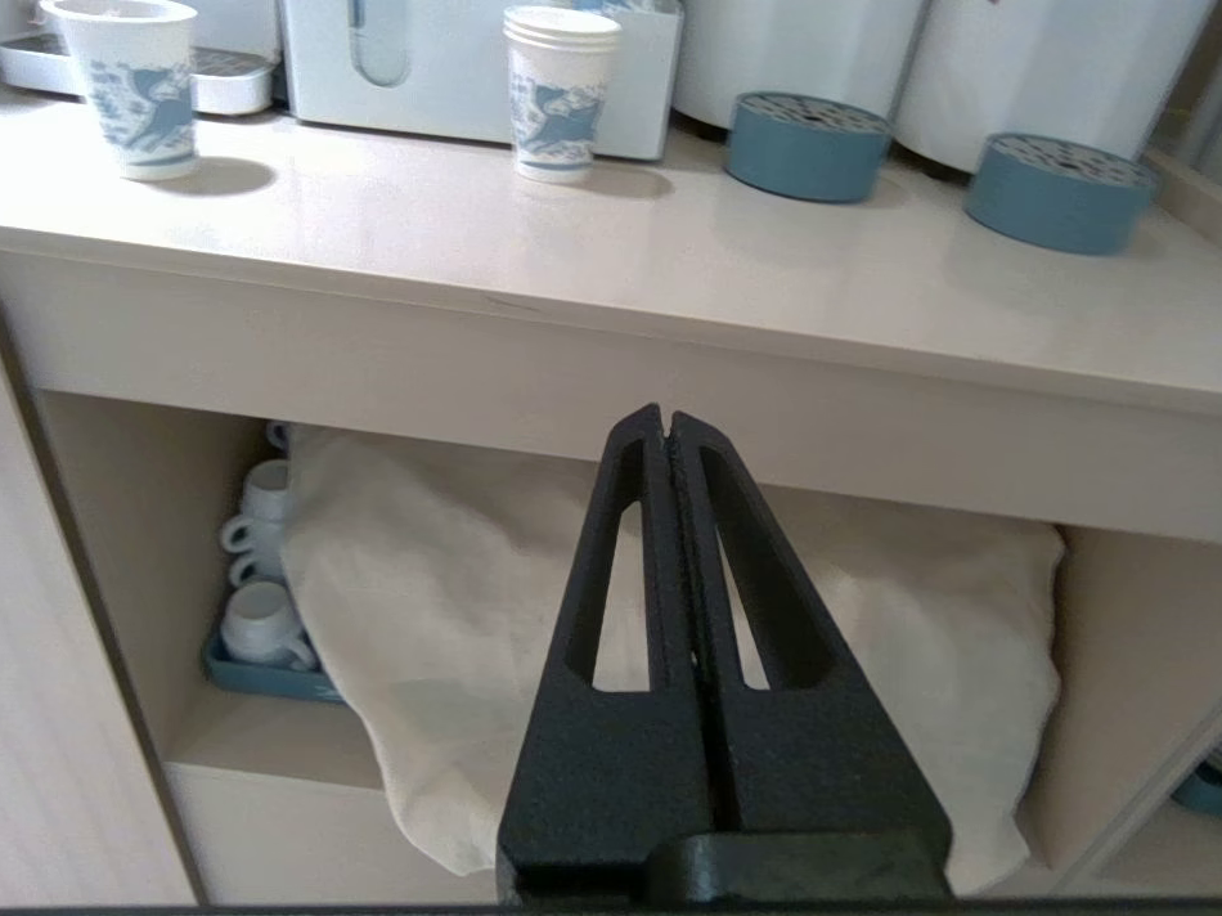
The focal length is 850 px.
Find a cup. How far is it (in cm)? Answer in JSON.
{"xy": [561, 40], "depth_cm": 53.8}
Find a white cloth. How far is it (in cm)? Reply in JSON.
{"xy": [435, 525], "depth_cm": 75.7}
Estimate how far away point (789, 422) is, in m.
0.481
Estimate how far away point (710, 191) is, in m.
0.622
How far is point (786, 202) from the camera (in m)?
0.621
